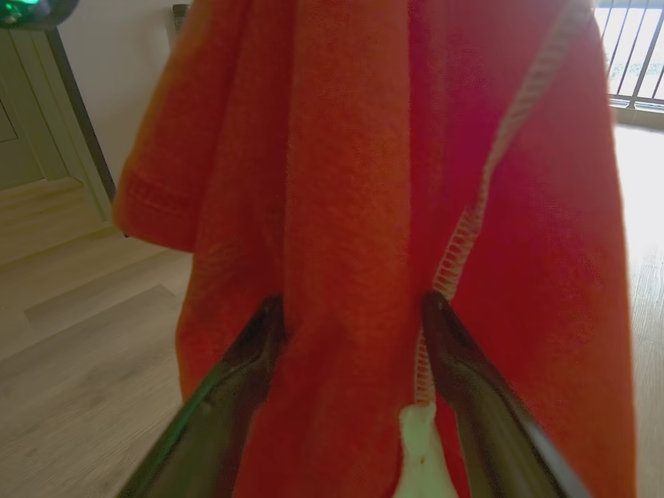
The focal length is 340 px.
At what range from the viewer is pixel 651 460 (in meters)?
0.54

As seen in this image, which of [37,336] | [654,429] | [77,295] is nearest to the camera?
[654,429]

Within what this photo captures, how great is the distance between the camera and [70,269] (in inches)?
43.83

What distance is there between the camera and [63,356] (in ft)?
2.62

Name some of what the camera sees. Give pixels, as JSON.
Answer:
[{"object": "hanging red cloth", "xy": [337, 173]}]

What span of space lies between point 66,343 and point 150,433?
39.1 cm

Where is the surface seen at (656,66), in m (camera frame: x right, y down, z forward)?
(2.601, -1.473, 2.507)

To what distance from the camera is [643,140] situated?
2.34m

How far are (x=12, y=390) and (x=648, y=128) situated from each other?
12.903 ft

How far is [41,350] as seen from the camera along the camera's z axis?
0.82m

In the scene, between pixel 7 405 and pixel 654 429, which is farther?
pixel 7 405

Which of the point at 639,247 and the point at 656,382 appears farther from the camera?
the point at 639,247

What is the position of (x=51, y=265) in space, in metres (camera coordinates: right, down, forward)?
(-0.873, 0.053, 1.089)

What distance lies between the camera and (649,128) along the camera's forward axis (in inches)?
100.95

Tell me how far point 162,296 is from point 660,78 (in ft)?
12.45

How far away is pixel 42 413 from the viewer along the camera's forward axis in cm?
67.3

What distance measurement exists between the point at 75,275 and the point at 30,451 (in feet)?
2.01

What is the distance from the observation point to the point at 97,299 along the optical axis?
3.194 feet
